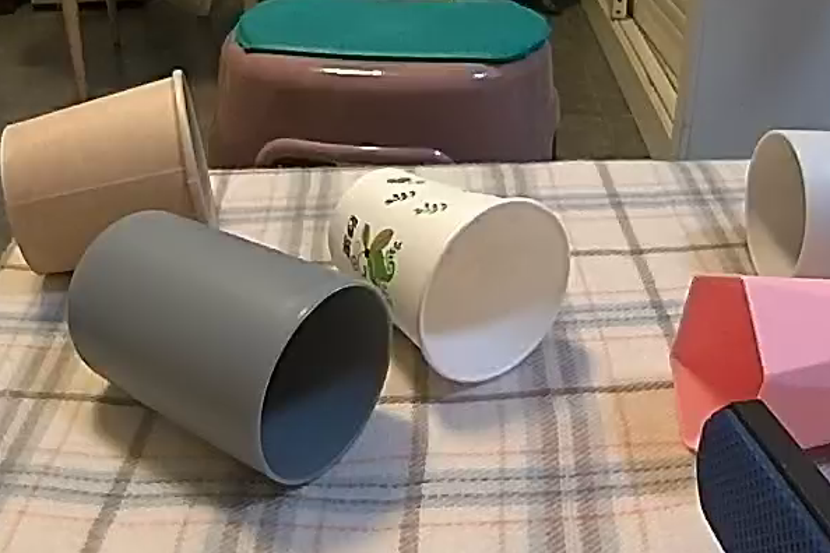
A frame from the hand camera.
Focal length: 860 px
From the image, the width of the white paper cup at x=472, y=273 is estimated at 6 cm.
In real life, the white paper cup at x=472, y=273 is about 10 cm long.
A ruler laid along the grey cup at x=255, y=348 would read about 12 cm.
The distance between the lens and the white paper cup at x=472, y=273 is 31 cm.
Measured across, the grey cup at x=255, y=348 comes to 7 cm.
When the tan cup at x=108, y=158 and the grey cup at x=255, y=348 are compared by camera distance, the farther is the tan cup.
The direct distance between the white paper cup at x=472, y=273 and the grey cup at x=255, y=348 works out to 9 cm.
